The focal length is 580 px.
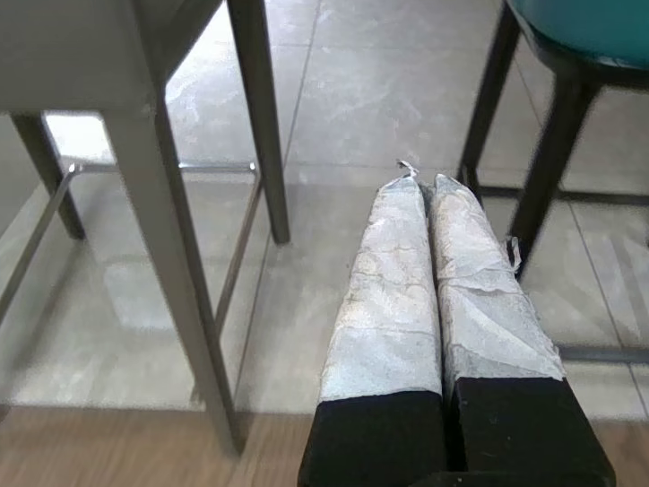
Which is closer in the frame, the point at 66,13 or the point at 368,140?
the point at 66,13

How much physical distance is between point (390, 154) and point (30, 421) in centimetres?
85.9

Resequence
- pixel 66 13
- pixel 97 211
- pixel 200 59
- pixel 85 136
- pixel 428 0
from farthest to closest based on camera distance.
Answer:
1. pixel 428 0
2. pixel 200 59
3. pixel 85 136
4. pixel 97 211
5. pixel 66 13

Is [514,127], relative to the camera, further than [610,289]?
Yes

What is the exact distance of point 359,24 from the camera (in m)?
1.829

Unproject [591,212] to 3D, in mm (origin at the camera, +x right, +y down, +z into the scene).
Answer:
(549, -64, 1153)

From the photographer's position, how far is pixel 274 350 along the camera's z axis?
37.25 inches

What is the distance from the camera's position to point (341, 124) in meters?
1.420

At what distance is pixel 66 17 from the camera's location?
40.0 cm

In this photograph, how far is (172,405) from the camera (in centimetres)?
87.9

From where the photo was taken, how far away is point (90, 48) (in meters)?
0.416

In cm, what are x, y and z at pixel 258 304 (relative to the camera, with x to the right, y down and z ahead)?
(-11.0, 10.4, 101.5)

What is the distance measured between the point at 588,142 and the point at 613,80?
3.057ft

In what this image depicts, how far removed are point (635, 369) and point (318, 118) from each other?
2.961 ft

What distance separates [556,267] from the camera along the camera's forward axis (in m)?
1.045

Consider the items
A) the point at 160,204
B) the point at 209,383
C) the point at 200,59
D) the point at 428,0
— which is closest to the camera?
the point at 160,204

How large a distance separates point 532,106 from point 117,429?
1188 mm

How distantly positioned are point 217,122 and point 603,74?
1094mm

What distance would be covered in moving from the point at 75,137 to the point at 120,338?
24.94 inches

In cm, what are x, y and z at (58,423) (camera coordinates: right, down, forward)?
(-37.6, 25.6, 86.7)

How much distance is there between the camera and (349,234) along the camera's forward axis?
1.135m

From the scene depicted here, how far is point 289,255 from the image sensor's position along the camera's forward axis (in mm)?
1099
